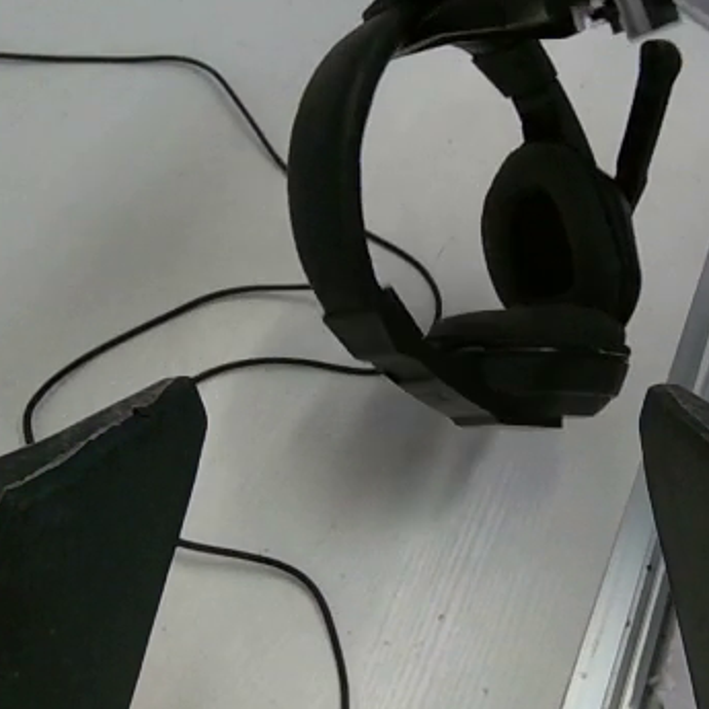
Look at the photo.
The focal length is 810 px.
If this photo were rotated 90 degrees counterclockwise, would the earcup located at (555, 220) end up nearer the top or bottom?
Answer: Top
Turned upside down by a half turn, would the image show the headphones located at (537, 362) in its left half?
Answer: Yes
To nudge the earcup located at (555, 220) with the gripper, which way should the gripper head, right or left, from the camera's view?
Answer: Right
